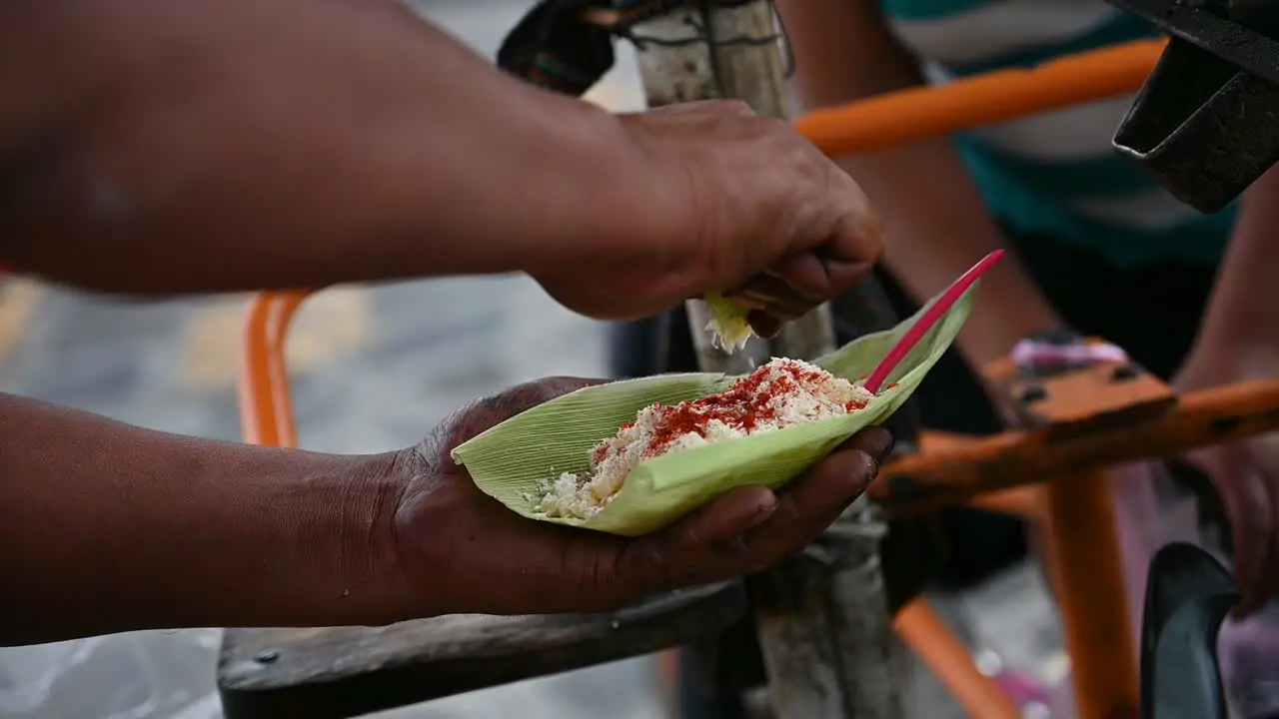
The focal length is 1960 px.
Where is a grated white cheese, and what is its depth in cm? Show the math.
Pixel: (745, 399)
Edge pixels: (536, 506), (858, 383)
Size in the image = sqrt((858 - 536)^2 + (506 - 383)^2) = 345 px
Physical size ≈ 12.9 cm
Depth = focal length * physical size / size in the image = 1960 * 12.9 / 345 = 73.3 cm
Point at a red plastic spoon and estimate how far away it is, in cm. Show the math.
Pixel: (928, 322)
Edge pixels: (866, 387), (996, 250)
Size in the image = sqrt((996 - 866)^2 + (387 - 250)^2) = 189 px
Physical size ≈ 7.5 cm
Depth = focal length * physical size / size in the image = 1960 * 7.5 / 189 = 77.8 cm
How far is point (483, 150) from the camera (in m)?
0.57
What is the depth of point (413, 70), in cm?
56.2
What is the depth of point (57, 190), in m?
0.53
